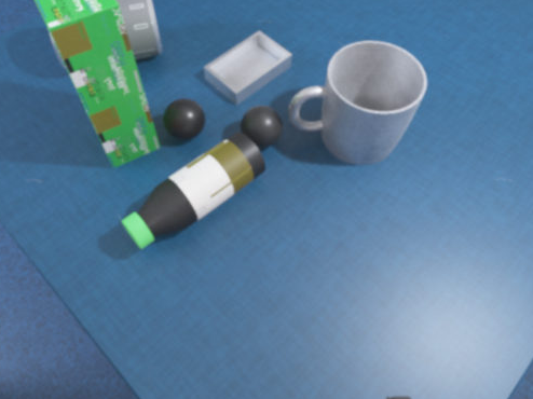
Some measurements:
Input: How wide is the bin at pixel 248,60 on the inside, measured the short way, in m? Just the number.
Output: 0.045
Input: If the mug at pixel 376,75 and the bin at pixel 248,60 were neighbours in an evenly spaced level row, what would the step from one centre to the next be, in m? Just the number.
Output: 0.146
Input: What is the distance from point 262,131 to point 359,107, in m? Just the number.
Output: 0.099
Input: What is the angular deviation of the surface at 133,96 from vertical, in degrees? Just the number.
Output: 0
